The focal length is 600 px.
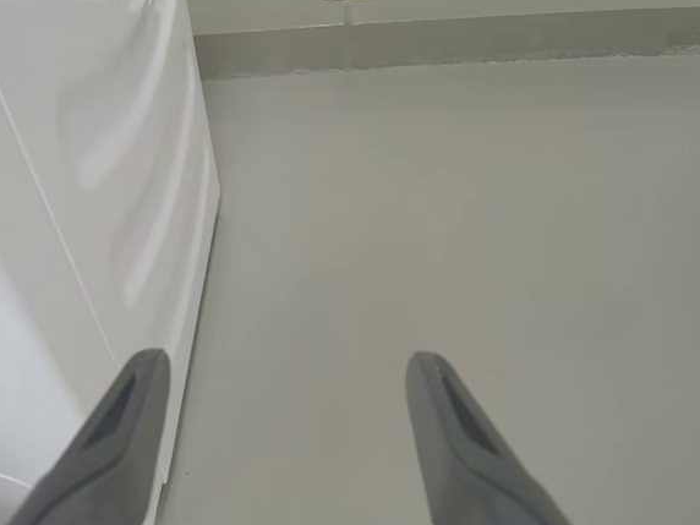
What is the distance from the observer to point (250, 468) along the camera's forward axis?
1.432ft

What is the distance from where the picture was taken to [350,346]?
523 mm

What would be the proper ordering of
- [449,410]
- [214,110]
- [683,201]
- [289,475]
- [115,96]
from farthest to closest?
[214,110] → [683,201] → [289,475] → [115,96] → [449,410]

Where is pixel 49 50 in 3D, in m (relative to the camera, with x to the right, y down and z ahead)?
(-0.138, -0.098, 0.257)

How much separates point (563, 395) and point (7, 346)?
0.404 m

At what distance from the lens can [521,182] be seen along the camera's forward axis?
694mm

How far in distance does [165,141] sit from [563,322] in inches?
14.60

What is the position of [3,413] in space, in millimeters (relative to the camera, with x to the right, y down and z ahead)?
(-171, 74, 270)

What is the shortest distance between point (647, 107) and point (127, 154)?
27.11 inches

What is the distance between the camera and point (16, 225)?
0.226m

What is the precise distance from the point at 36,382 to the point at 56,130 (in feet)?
0.389

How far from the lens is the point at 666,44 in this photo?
0.894 meters

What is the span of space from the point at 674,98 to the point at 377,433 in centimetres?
63.1

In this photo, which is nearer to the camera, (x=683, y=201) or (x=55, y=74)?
(x=55, y=74)

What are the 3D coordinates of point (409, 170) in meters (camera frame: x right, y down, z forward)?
(0.067, -0.108, 0.716)

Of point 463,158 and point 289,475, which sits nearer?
point 289,475

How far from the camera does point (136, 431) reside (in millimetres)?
82

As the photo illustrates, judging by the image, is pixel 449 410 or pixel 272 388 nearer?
pixel 449 410

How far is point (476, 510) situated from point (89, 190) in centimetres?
28.0

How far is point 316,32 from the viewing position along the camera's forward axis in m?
0.842

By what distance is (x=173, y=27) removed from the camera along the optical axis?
48.4 cm

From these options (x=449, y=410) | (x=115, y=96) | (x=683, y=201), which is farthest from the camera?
(x=683, y=201)

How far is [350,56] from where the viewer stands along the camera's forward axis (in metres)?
0.869
